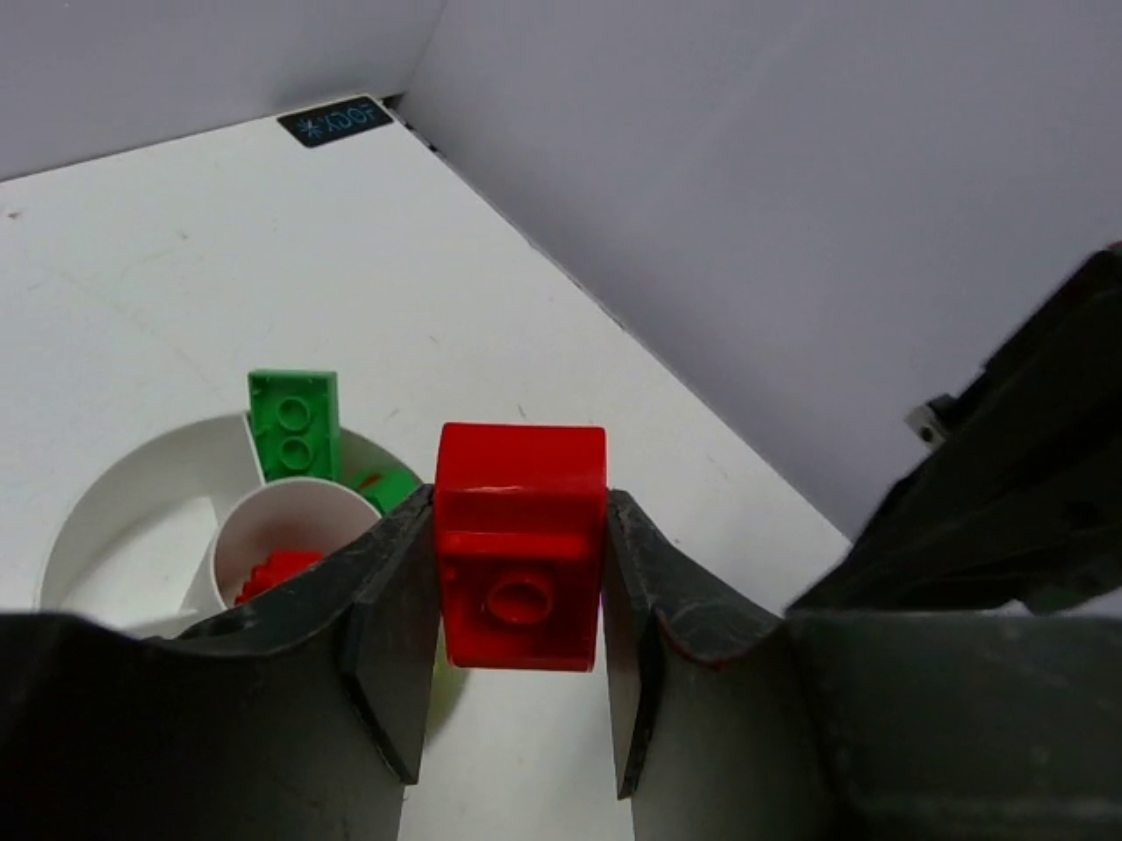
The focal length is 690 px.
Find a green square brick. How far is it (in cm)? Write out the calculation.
Position in the image: (293, 403)
Edges: (251, 425), (339, 425)
Span in the image = 339 - 251 = 88 px
True span: about 3.3 cm
Distance = focal length * true span / span in the image = 690 * 3.3 / 88 = 25.9 cm
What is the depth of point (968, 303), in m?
0.527
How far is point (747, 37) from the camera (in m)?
0.502
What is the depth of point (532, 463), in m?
0.127
